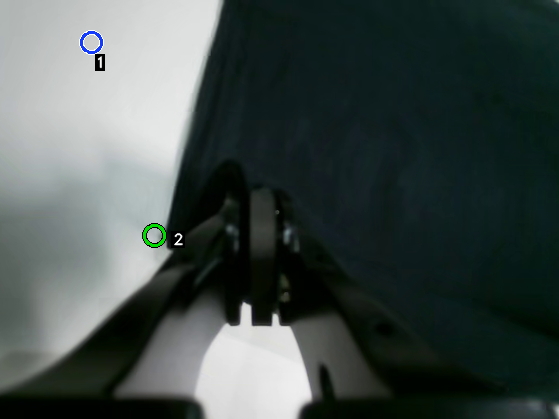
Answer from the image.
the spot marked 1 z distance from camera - 20.9 cm
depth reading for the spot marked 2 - 18.4 cm
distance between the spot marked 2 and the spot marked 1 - 14.5 cm
